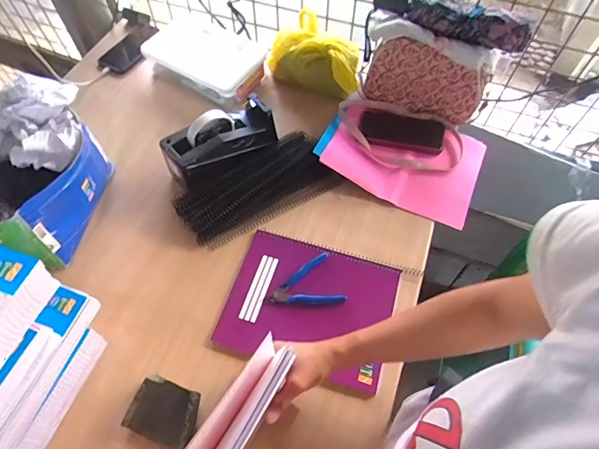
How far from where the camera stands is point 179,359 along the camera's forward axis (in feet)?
1.999

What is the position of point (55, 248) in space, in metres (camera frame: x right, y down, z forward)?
(-0.378, 0.037, 0.643)

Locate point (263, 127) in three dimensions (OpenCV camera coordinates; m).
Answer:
(-0.066, -0.180, 0.763)

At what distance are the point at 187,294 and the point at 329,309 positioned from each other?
0.734 ft

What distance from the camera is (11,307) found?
417mm

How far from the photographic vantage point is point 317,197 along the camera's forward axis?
29.58 inches

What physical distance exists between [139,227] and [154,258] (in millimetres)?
71

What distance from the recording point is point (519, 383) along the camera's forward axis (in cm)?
24.1

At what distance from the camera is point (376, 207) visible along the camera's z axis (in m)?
0.751

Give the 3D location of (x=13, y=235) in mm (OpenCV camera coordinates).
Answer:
(-402, 15, 583)

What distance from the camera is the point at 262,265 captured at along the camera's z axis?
683mm

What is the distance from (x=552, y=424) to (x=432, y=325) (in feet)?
0.857

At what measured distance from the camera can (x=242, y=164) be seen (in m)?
0.779

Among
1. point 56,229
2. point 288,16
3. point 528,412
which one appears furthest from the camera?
point 288,16

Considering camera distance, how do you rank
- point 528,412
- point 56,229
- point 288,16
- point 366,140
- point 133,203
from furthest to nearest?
point 288,16 > point 366,140 > point 133,203 > point 56,229 > point 528,412

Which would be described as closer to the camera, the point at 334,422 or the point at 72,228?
the point at 334,422

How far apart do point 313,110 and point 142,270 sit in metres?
0.508

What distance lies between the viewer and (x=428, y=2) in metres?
0.737

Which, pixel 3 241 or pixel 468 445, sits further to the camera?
pixel 3 241

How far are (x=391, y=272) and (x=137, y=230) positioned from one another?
17.17 inches

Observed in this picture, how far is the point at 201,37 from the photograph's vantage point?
0.929 meters

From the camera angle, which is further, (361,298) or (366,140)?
(366,140)

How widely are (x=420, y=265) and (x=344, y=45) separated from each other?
1.588 feet
